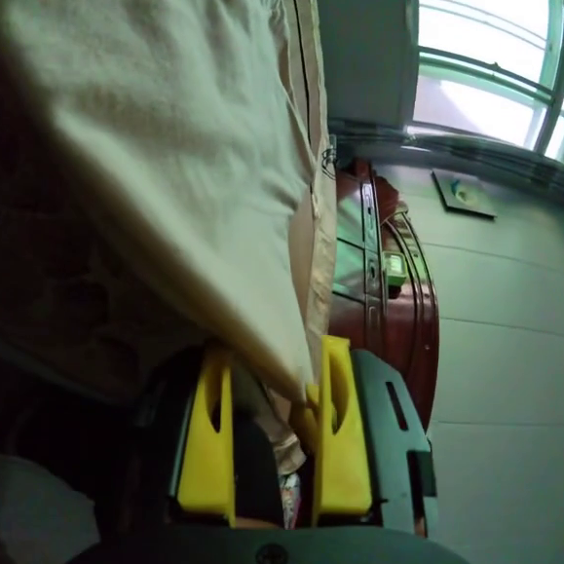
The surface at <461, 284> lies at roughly 6.9 ft from the camera.
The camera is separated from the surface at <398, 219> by 7.6 ft.
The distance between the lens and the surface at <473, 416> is 5.0 ft.
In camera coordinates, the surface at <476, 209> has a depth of 8.3 ft.
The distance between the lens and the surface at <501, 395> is 5.2 ft.
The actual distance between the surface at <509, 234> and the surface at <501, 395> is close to 5.8 ft.
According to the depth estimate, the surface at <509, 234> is 7.8 ft from the camera.
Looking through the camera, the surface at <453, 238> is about 7.8 ft away.
